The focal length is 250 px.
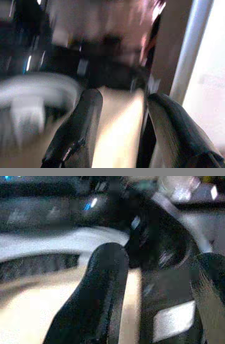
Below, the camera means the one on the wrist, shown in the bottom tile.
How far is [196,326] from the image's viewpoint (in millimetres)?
382

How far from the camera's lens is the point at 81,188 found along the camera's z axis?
64.0 cm

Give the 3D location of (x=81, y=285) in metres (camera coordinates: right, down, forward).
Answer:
(-0.009, 0.007, 0.075)

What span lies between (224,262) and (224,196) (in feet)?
3.34

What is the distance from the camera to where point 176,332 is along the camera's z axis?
366 millimetres

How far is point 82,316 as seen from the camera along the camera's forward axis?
6.4 cm

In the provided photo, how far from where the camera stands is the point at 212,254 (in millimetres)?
93

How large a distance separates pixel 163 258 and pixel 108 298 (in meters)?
0.30

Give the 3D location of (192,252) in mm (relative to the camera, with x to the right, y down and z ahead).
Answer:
(111, -10, 342)

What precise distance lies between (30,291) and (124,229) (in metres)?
0.31

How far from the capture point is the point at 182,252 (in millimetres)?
348

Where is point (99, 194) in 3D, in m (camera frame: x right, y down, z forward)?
(-0.033, -0.170, 0.641)

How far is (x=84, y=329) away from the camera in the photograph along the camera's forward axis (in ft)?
0.20

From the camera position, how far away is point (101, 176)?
0.63m

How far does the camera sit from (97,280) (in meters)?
0.07

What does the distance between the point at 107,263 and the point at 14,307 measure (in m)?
0.24
